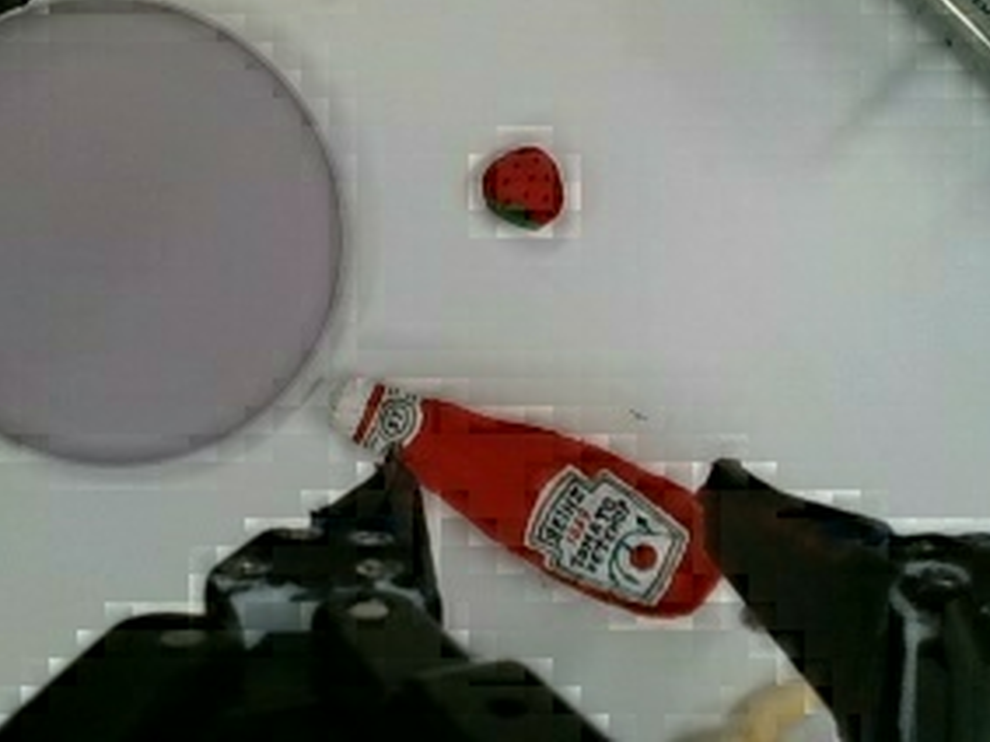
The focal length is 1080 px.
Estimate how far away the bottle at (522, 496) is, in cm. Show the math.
True size ~ 6.3 cm
Edge pixels: (501, 541), (553, 431)
Size in pixels = sqrt((553 - 501)**2 + (541 - 431)**2) = 122 px
Depth = focal length * true size / size in pixels = 1080 * 6.3 / 122 = 55.8 cm
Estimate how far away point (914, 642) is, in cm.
12.1
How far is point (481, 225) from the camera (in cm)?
58.6
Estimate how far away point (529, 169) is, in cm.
58.6
